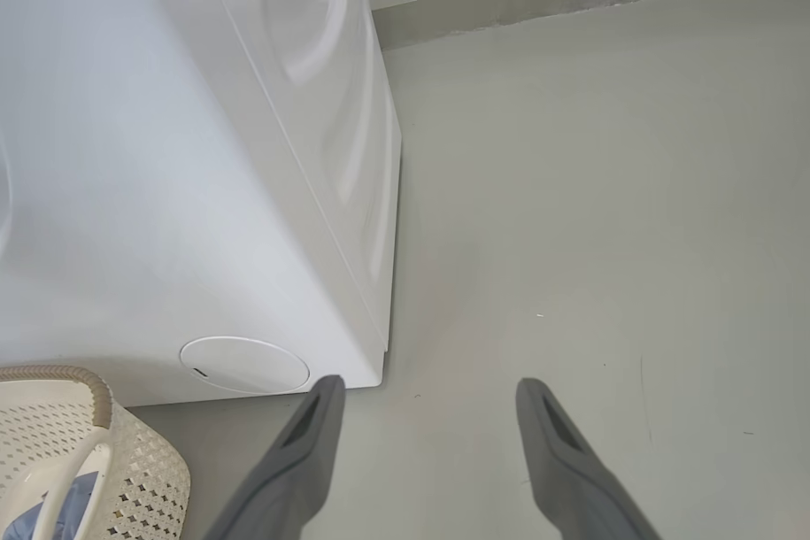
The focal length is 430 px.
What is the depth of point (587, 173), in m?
0.52
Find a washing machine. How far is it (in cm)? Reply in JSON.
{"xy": [117, 195], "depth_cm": 21.8}
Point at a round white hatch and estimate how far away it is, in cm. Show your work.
Pixel: (244, 365)
Opposite edges: (179, 357), (310, 373)
Size in pixels = sqrt((310 - 179)^2 + (373 - 357)^2) = 132 px
Actual size: about 10.7 cm
Distance = focal length * actual size / size in pixels = 430 * 10.7 / 132 = 34.9 cm
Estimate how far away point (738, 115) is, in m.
0.52
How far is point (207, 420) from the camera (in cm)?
44.5
